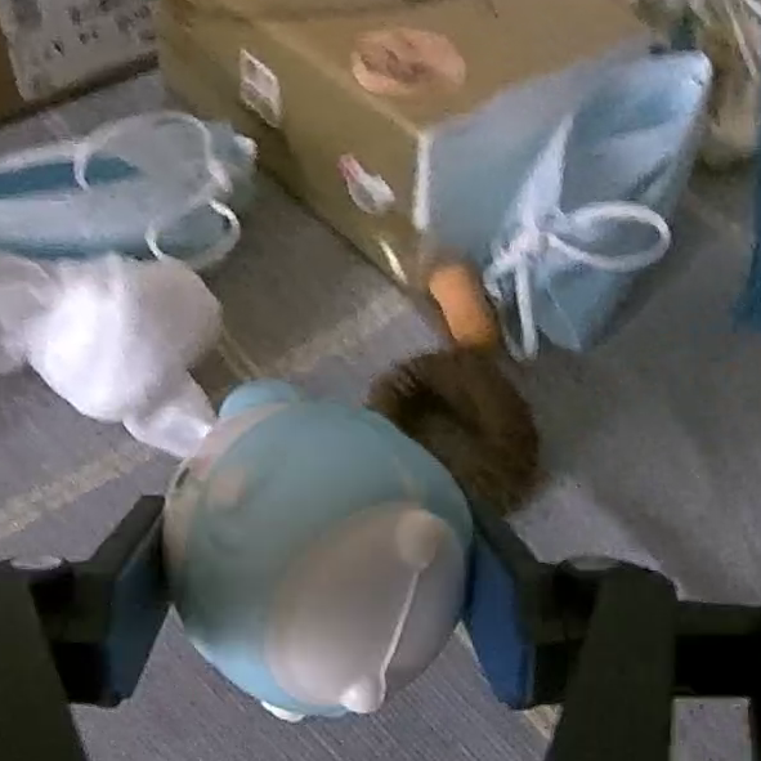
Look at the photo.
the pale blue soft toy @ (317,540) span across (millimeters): 43
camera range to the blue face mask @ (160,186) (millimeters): 247
